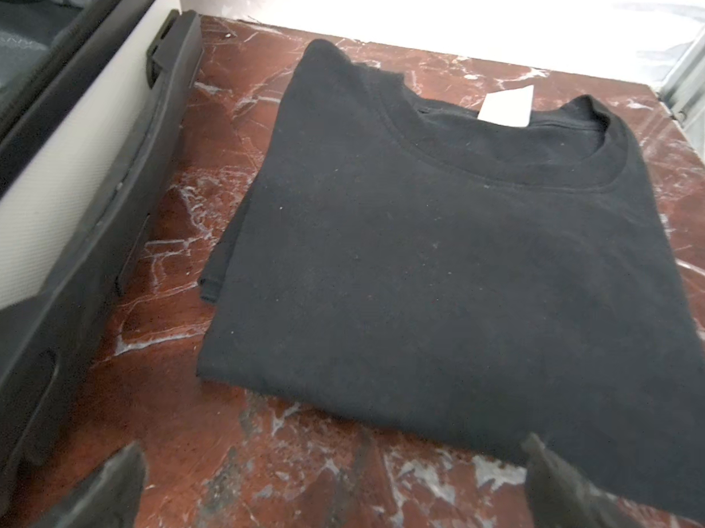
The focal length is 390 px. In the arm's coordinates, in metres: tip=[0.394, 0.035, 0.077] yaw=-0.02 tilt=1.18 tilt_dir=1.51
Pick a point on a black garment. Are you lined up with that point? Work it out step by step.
Black garment: at (451, 295)
Going straight down, the gripper lands at: (308, 513)
Gap right in the image ≈ 0.063 m
Gap up in the image ≈ 0.076 m
Image right, in the arm's axes = (cos(yaw), sin(yaw)) = (cos(-0.02), sin(-0.02)) = (1.000, -0.020)
Image up, in the arm's axes = (-sin(yaw), cos(yaw)) = (0.020, 1.000)
Move = gap right · image right + gap up · image up = 0.063 · (1.000, -0.020) + 0.076 · (0.020, 1.000) = (0.065, 0.075) m
Target = tip + move = (0.394, 0.035) + (0.065, 0.075) = (0.459, 0.110) m
Distance to move = √(0.065² + 0.075²) = 0.099 m
Lined up (within 0.02 m)? 0.099 ≥ 0.02, so no
